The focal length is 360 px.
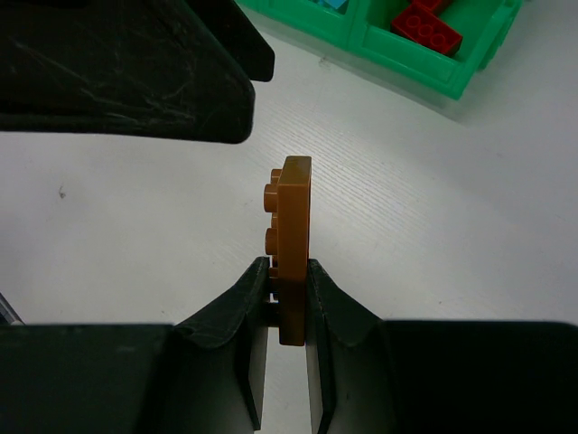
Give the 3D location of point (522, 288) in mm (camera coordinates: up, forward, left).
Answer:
(-58, 281, -189)

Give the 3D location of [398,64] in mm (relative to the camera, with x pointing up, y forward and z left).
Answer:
(139, 327, -104)

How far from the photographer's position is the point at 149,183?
0.408m

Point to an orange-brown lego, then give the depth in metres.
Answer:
(293, 237), 0.112 metres

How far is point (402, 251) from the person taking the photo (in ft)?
1.029

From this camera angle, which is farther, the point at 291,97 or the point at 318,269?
the point at 291,97

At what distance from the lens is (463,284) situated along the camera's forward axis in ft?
0.963

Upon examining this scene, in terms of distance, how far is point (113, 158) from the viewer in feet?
1.419

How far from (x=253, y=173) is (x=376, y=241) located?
144 millimetres

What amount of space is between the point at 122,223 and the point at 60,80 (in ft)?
1.210

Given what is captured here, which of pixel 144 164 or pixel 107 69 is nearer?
pixel 107 69

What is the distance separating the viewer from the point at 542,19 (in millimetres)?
334

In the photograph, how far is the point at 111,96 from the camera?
6.8 cm

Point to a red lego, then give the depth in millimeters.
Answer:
[424,26], 336 millimeters

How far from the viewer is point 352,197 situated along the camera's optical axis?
1.111ft

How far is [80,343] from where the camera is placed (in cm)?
3.3

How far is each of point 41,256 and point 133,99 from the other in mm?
449

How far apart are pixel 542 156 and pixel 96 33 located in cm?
35.0

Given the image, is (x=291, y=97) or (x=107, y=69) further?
(x=291, y=97)
